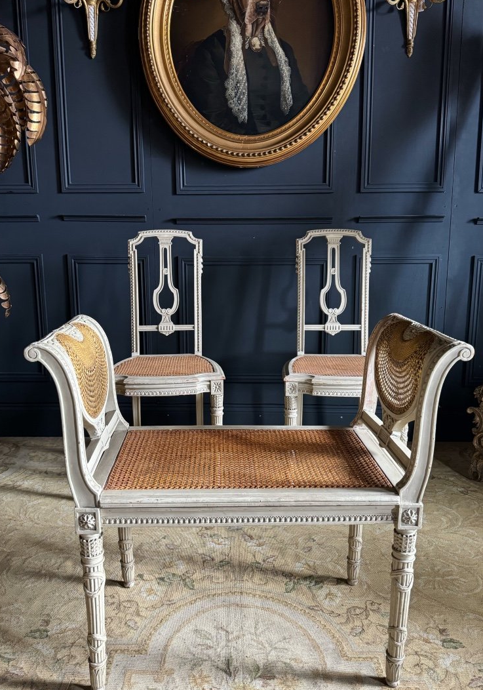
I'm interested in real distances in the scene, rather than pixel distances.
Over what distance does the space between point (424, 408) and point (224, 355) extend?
199 centimetres

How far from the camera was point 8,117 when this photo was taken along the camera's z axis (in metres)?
2.21

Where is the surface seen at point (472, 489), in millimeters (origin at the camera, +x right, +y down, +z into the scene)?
(1095, 683, 2626)

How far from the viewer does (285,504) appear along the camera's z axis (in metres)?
1.34

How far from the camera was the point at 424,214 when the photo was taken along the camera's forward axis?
3.02 m

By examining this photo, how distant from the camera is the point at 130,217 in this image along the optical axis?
10.0 ft

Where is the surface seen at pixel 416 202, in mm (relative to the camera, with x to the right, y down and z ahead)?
(961, -783, 3014)

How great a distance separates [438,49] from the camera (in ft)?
9.41

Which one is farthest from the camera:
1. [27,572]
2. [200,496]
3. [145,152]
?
[145,152]

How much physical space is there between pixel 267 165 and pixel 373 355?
1639mm

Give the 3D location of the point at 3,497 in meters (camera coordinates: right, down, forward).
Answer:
(-1.09, 0.70, 2.56)

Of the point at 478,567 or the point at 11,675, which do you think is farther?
the point at 478,567

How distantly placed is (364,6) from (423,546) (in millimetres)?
2592

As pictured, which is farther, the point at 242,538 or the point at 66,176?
the point at 66,176

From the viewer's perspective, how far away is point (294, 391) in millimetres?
2535

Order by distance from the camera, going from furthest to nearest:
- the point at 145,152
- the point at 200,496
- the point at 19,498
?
the point at 145,152, the point at 19,498, the point at 200,496

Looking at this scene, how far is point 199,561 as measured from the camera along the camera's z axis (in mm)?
2057

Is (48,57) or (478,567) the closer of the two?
(478,567)

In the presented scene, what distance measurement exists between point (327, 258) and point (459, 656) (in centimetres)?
198

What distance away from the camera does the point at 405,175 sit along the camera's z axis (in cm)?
300

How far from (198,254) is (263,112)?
0.84m

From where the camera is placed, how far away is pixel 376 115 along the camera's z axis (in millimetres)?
2949

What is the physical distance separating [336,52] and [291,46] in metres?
0.24
